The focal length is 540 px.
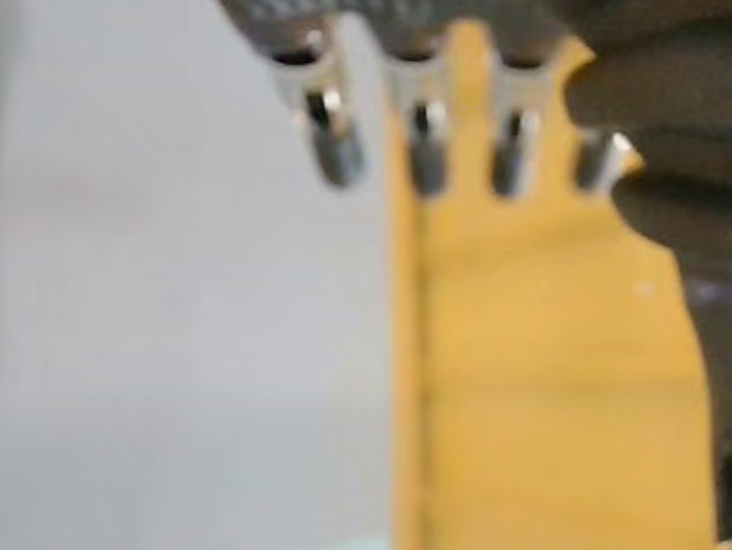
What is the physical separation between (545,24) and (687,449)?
16.3 centimetres

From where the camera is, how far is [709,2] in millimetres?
50

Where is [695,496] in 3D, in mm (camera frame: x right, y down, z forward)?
(120, 81, 182)

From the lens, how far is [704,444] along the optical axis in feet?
0.584

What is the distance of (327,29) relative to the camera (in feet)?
0.387

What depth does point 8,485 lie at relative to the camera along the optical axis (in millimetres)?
247

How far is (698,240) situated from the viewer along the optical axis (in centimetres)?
5.8

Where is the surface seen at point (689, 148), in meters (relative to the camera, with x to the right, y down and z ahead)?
(0.036, -0.014, 0.057)

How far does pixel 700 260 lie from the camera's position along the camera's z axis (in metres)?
0.060

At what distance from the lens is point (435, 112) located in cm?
15.8

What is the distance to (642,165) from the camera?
6.8 cm

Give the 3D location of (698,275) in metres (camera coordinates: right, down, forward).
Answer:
(0.040, 0.000, 0.062)

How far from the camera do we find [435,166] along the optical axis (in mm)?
176
